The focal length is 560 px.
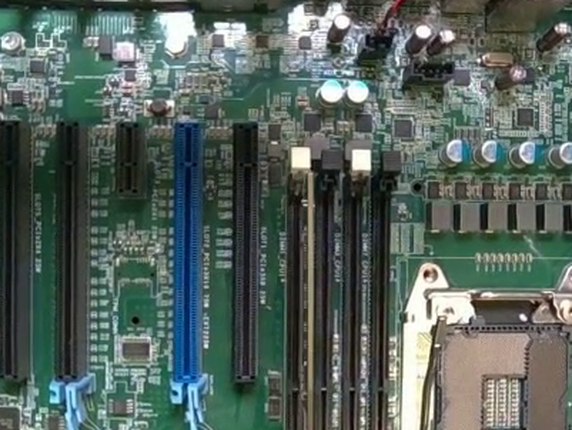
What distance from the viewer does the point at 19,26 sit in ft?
0.67

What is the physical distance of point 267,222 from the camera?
0.21 metres

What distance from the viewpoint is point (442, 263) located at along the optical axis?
210mm

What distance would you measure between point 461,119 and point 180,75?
0.346 ft

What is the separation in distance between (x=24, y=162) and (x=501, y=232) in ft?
0.58

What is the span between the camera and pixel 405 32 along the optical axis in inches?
8.39

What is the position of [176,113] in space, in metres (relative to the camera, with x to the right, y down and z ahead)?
(-0.040, -0.037, 0.206)

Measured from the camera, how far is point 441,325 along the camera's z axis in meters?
0.21

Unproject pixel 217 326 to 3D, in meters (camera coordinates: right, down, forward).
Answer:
(-0.025, 0.041, 0.203)

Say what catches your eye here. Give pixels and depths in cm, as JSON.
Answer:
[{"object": "CPU socket", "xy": [504, 400], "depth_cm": 20.7}, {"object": "ram", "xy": [310, 315], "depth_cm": 19.8}]

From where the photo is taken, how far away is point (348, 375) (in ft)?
0.67

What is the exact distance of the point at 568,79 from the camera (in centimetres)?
21.7

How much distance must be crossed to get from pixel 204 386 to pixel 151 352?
23mm

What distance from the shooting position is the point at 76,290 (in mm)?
197

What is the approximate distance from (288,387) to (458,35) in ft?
0.48
